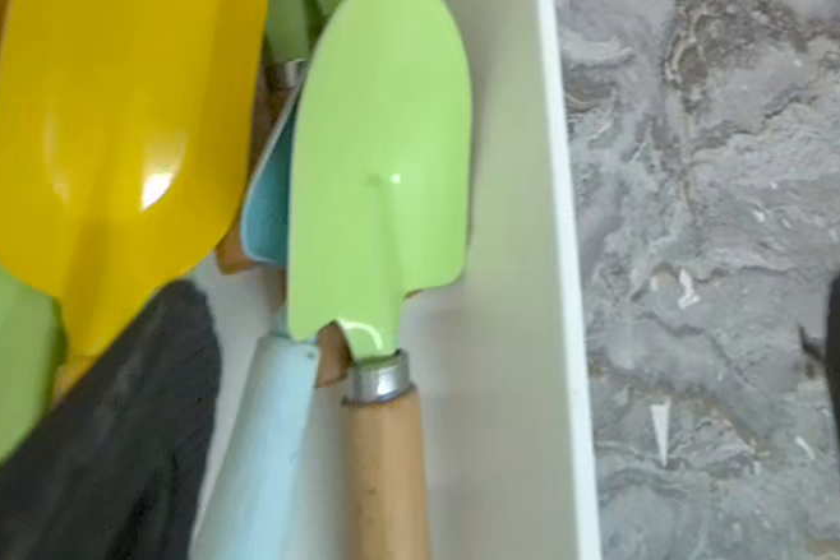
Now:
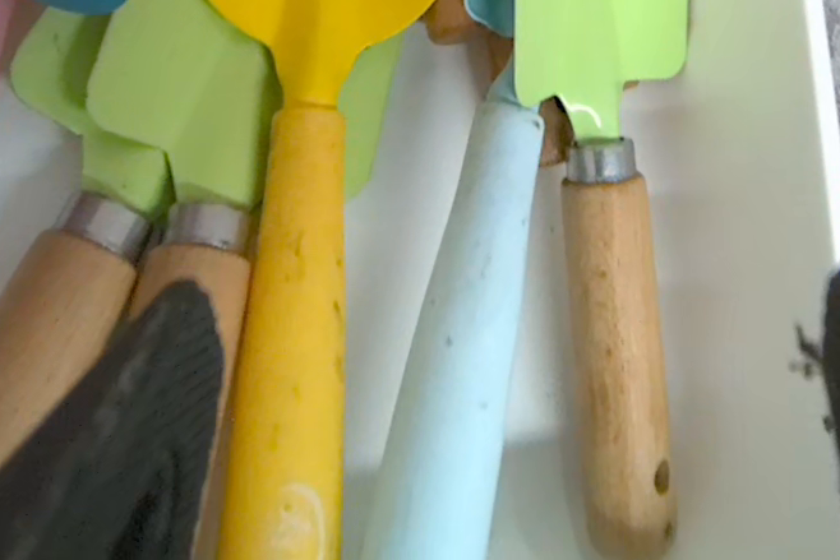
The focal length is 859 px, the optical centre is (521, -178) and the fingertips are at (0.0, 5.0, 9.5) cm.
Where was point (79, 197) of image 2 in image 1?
out of view
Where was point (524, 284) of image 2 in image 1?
[290, 517]
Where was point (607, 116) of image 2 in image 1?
[384, 332]
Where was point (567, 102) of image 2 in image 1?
[346, 324]
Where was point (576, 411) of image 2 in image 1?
out of view
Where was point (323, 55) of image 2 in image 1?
[109, 302]
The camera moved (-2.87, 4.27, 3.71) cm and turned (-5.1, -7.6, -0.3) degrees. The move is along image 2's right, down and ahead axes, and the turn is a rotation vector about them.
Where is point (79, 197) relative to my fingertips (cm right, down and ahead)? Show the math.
Match in image 1: out of view, so can't triangulate
Estimated depth: about 17.9 cm
Right of the camera: about -9.2 cm
Down from the camera: about 7.3 cm
From the fingertips = (right, down, depth) - fingertips = (-9.2, 7.3, 17.9) - (0.0, 5.0, 9.5) = (-9.2, 2.3, 8.4) cm
Between the fingers? no
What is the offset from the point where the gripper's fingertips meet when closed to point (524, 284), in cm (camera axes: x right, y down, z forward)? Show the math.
Match in image 1: (290, 517)
Lens distortion: small
With the camera's turn undone = (290, 517) rotated by (5.1, 7.6, 0.3) degrees = (416, 383)
Disparity in x = 416 - 524 = -108 px
Pixels from centre = 416 - 521 = -105 px
Depth = (focal length * move right - pixels from centre * move ahead) / disparity = (859 * (-2.87) - (-105) * 3.71) / (-108) = (-2465.33 - (-389.55)) / (-108) = -2075.78 / (-108) = 19.2 cm
Right of the camera: about 0.1 cm
Down from the camera: about 9.6 cm
From the fingertips = (right, down, depth) - fingertips = (0.1, 9.6, 19.2) - (0.0, 5.0, 9.5) = (0.1, 4.6, 9.7) cm
Between the fingers? no
